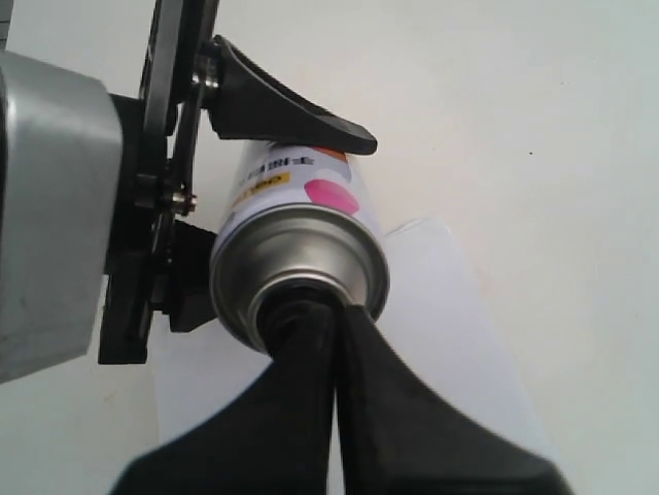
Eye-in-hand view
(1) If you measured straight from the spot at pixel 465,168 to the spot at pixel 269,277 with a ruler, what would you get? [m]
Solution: 0.271 meters
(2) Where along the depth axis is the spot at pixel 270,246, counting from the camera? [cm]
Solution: 14.2 centimeters
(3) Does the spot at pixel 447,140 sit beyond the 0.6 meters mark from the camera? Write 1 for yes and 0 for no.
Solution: 0
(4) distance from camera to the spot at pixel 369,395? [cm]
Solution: 7.7 centimeters
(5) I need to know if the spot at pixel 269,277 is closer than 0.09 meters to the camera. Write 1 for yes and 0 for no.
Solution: 0
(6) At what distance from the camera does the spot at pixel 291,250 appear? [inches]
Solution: 5.5 inches
